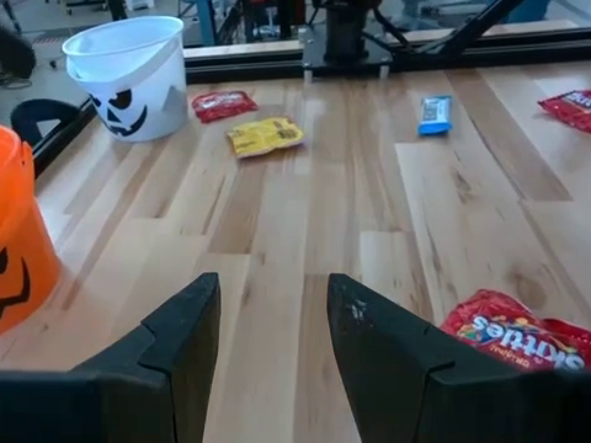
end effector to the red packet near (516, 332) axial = 10.1 centimetres
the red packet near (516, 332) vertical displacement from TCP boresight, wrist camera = 8.4 centimetres down
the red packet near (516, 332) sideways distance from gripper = 15.2 centimetres right
